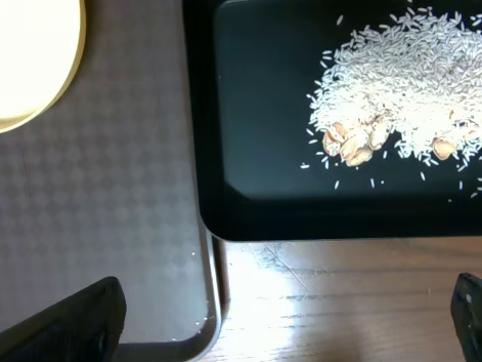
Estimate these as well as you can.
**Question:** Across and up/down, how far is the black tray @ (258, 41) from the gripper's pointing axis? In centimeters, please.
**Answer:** Left: 1.9cm and up: 6.4cm

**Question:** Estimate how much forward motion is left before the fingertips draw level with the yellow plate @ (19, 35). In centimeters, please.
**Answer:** ~21.3cm

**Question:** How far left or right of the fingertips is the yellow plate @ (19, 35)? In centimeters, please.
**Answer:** Left: 20.9cm

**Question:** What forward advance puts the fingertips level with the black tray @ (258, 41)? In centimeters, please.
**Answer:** ~20.2cm

